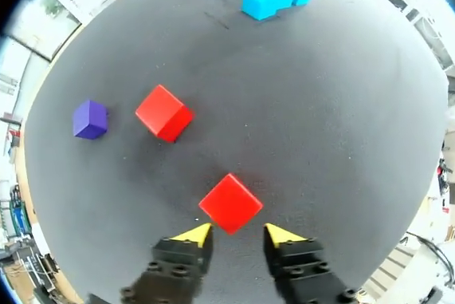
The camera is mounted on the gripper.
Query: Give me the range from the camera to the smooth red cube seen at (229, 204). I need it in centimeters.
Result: Relative to the camera, the smooth red cube seen at (229, 204) sits at a depth of 10.2 centimeters.
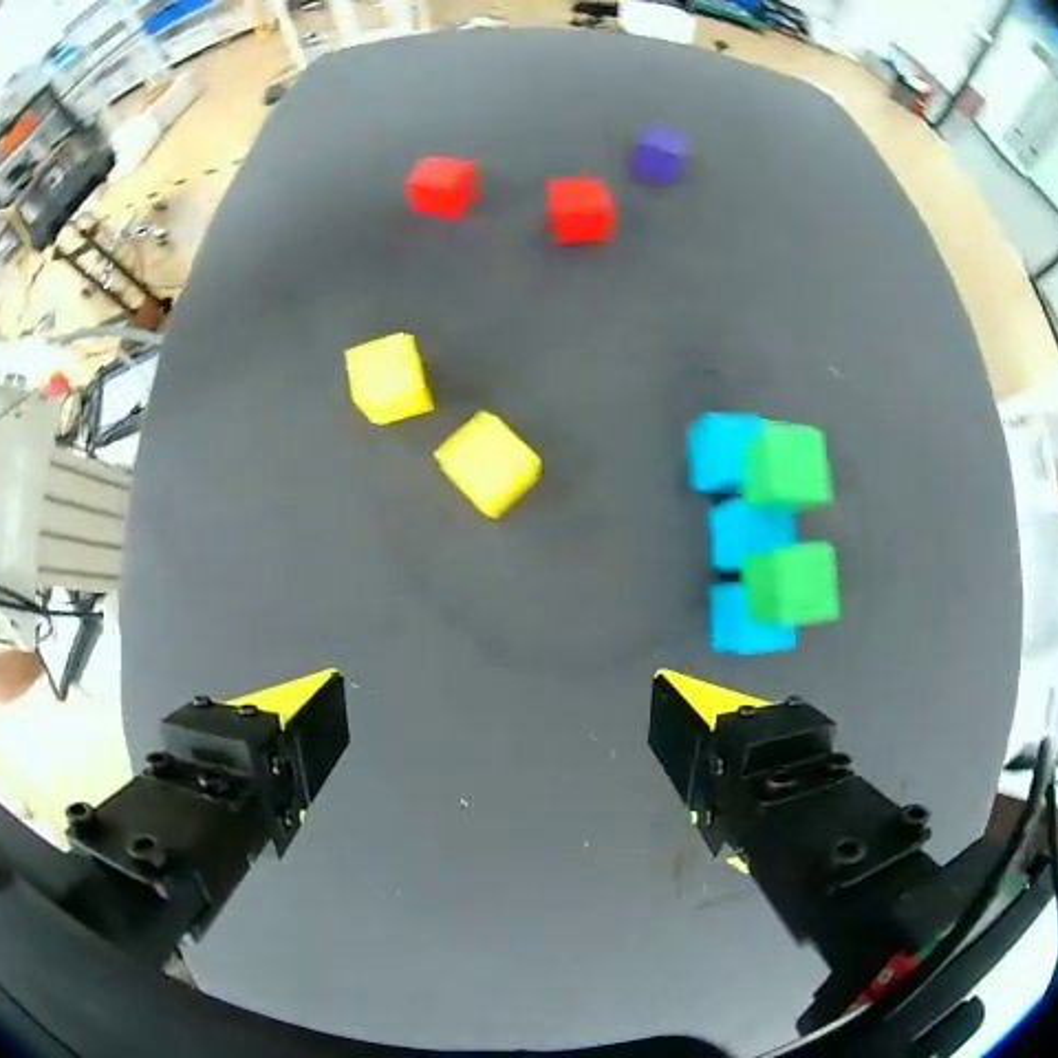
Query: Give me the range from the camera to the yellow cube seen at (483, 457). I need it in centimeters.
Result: Relative to the camera, the yellow cube seen at (483, 457) sits at a depth of 19.2 centimeters.
